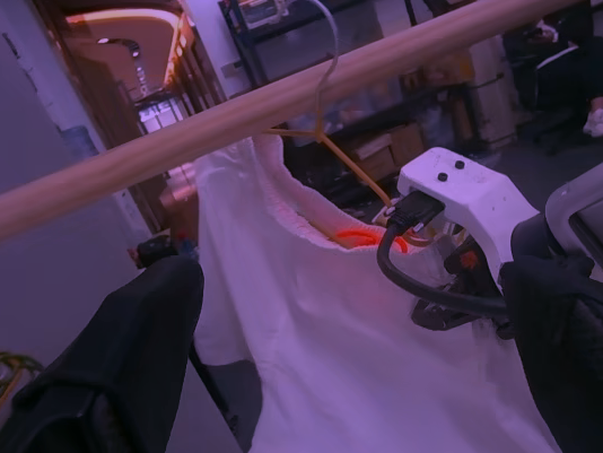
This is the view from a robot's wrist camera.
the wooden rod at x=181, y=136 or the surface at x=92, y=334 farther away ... The wooden rod at x=181, y=136
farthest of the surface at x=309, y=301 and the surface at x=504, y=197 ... The surface at x=309, y=301
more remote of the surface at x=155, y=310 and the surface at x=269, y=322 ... The surface at x=269, y=322
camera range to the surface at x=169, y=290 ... 84 millimetres
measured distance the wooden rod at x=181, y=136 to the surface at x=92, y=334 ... 251 millimetres
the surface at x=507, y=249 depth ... 219 millimetres
